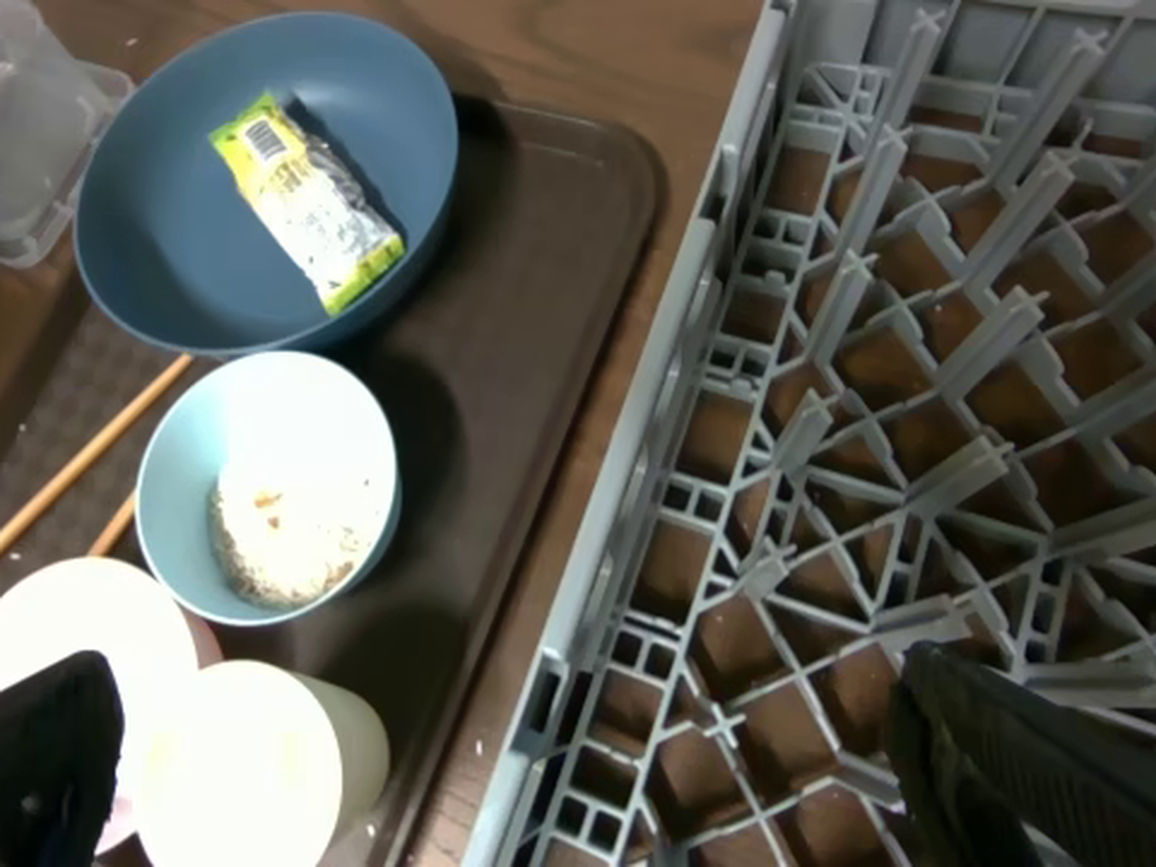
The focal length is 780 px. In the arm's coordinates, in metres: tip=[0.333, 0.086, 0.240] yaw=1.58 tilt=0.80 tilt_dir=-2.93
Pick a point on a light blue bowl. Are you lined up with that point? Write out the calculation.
Light blue bowl: at (282, 408)
Going straight down, the gripper lands at: (613, 715)
Error right in the image ≈ -0.145 m
Error up in the image ≈ 0.134 m
Image right, in the arm's axes = (cos(yaw), sin(yaw)) = (cos(1.58), sin(1.58)) = (-0.009, 1.000)
Image up, in the arm's axes = (-sin(yaw), cos(yaw)) = (-1.000, -0.009)
Move = error right × image right + error up × image up = -0.145 × (-0.009, 1.000) + 0.134 × (-1.000, -0.009) = (-0.133, -0.146) m
Goal = tip + move = (0.333, 0.086) + (-0.133, -0.146) = (0.200, -0.060) m
Length of the move = √((-0.133)² + (-0.146)²) = 0.197 m
Lined up (within 0.02 m)? 0.197 ≥ 0.02, so no
